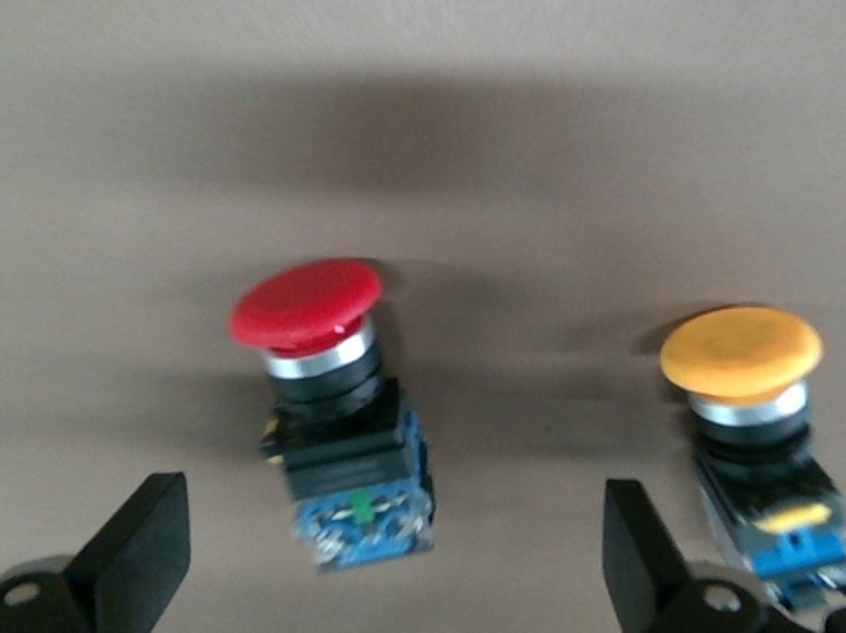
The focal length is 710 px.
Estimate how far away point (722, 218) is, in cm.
19.3
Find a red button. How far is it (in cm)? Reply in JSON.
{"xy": [304, 310], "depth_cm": 17.7}
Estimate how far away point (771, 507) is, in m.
0.181
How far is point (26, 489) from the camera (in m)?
0.216
